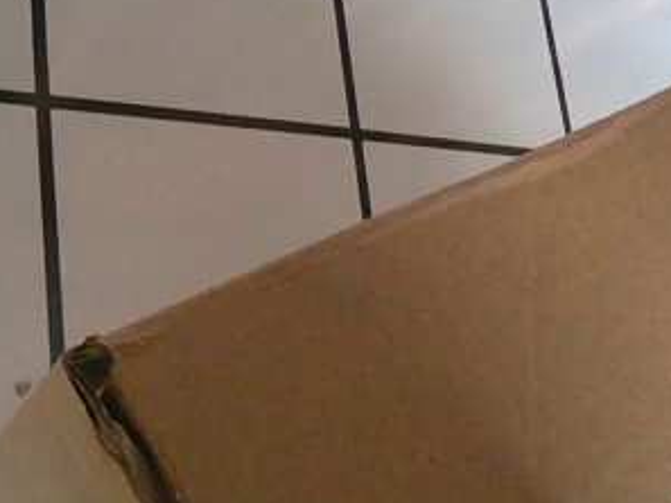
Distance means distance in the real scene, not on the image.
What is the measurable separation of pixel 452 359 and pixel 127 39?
0.196 meters

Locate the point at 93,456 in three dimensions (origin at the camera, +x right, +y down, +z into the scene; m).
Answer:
(-0.022, 0.019, 0.081)

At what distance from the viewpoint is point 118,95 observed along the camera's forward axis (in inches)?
9.87

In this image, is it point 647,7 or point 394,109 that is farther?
point 647,7

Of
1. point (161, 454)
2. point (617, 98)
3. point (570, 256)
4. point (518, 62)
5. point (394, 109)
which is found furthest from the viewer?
point (617, 98)

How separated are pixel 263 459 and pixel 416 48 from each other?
10.17 inches

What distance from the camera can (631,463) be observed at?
0.096m

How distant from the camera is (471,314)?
92mm

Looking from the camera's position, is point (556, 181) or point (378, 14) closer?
point (556, 181)

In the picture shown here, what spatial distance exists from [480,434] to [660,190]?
47mm

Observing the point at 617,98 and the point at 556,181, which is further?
the point at 617,98

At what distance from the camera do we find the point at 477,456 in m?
0.086

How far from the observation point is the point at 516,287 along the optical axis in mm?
96

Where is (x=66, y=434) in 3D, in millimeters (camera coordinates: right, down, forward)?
(-25, 17, 84)

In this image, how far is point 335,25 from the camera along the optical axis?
29.9 centimetres

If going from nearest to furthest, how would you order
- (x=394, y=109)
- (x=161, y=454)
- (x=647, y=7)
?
(x=161, y=454) < (x=394, y=109) < (x=647, y=7)

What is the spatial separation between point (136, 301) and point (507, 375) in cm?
16.2

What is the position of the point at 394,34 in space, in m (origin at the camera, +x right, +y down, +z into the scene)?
(0.020, -0.075, 0.312)

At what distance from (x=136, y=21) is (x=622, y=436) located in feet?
0.674

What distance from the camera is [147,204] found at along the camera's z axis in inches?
9.71

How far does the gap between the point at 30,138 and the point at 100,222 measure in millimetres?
28

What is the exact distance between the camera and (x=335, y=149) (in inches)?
11.24

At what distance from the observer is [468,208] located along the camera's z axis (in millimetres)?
97
